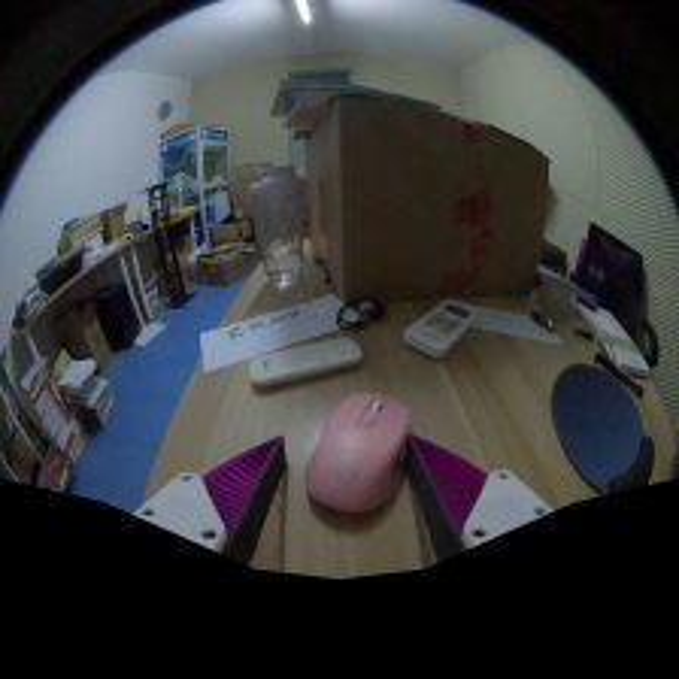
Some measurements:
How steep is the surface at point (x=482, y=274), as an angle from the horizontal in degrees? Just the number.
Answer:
88
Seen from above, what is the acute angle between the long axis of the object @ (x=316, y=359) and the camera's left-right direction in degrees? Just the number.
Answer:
15
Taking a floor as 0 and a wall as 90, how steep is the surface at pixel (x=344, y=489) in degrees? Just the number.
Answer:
45
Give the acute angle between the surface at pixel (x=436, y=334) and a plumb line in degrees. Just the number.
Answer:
89
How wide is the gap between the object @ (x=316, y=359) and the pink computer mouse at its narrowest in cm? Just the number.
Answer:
8
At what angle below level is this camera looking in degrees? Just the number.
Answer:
35
